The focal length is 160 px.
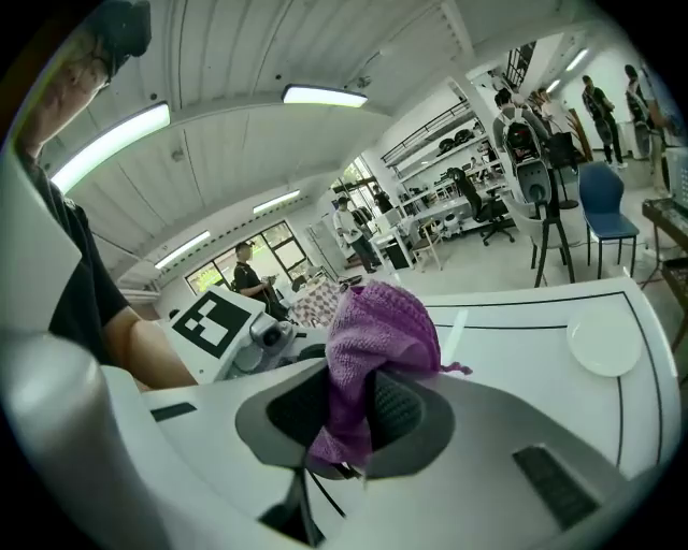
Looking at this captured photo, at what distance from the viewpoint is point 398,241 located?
3.092 meters

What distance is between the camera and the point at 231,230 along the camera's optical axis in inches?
195.12

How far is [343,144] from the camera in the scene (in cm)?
370.2

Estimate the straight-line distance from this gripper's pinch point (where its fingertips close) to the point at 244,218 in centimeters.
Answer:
610.1

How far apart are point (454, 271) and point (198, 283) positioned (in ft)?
24.462

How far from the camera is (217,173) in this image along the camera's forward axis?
223.7cm

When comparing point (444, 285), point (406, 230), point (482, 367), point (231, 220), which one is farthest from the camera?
point (231, 220)

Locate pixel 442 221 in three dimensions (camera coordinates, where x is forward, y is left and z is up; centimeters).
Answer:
(346.2, -237.5, 140.1)

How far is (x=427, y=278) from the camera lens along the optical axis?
103.75 inches

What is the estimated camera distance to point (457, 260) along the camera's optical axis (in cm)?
250.4

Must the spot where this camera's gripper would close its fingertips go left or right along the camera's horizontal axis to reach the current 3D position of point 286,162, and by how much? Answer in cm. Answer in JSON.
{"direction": "left", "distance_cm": 138.1}

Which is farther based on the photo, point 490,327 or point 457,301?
point 457,301

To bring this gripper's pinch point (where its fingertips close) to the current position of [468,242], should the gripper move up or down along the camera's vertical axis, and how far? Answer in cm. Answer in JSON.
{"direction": "up", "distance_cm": 81.1}

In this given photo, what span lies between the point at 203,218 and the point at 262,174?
5.603 feet

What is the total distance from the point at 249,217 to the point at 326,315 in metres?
4.715

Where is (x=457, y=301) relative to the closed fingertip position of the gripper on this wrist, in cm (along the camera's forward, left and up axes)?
(38.4, -39.6, -2.2)

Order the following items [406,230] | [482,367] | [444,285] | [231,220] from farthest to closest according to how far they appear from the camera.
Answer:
[231,220]
[406,230]
[444,285]
[482,367]

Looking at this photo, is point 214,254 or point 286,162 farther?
point 214,254

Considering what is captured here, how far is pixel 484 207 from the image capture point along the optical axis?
2131mm

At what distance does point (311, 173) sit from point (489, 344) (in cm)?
528.6

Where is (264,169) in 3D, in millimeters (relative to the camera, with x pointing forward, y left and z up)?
(3048, 1793, 2505)

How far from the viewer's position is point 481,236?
8.564 feet

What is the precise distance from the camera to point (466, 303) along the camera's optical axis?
45.6 centimetres

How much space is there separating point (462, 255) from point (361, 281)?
2.569 m

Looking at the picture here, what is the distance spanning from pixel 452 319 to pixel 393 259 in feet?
10.918

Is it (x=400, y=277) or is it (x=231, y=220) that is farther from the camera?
(x=231, y=220)

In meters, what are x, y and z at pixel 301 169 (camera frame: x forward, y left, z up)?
(3.967, 1.197, 3.104)
